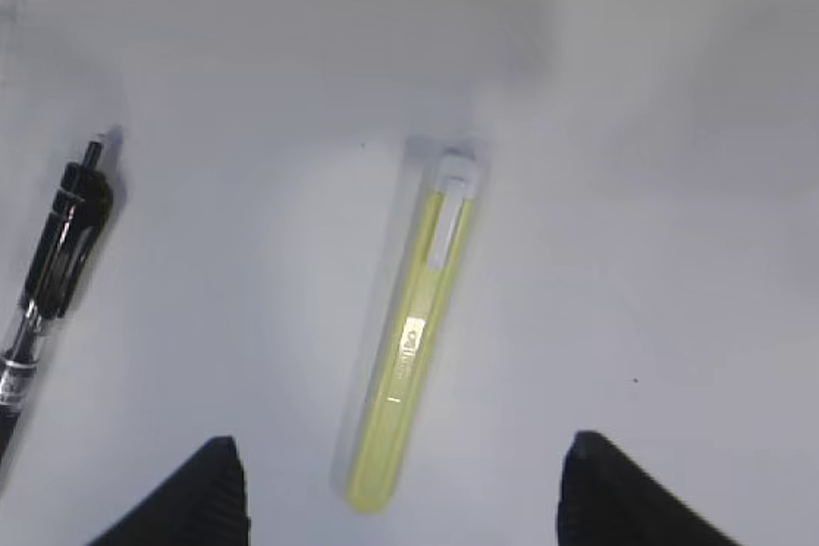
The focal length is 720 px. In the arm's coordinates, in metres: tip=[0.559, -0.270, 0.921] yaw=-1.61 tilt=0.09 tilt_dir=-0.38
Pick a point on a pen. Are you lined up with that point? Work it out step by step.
Pen: at (82, 206)
Spot straight below the gripper: (380, 252)
Offset right in the image ≈ -0.092 m
Offset up in the image ≈ 0.017 m
Image right, in the arm's axes = (cos(yaw), sin(yaw)) = (cos(-1.61), sin(-1.61)) = (-0.039, -0.999)
Image up, in the arm's axes = (-sin(yaw), cos(yaw)) = (0.999, -0.039)
Move = offset right × image right + offset up × image up = -0.092 × (-0.039, -0.999) + 0.017 × (0.999, -0.039) = (0.021, 0.091) m
Goal = tip + move = (0.559, -0.270) + (0.021, 0.091) = (0.580, -0.179) m
Distance to move = √(0.021² + 0.091²) = 0.093 m
Lined up (within 0.02 m)? 0.093 ≥ 0.02, so no
